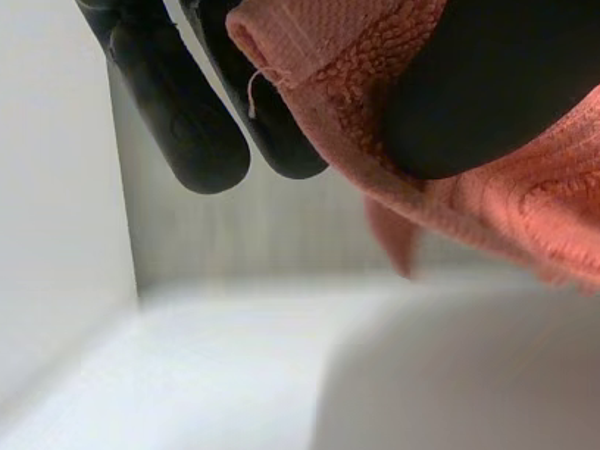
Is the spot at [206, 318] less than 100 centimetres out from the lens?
Yes.
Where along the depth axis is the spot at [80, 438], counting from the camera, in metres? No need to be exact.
0.41 metres.
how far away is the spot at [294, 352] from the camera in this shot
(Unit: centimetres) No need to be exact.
49 centimetres.
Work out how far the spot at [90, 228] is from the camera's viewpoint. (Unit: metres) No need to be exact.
0.57 metres.
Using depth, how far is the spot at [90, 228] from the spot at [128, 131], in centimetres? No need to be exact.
12 centimetres.
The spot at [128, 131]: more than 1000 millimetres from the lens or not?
No.
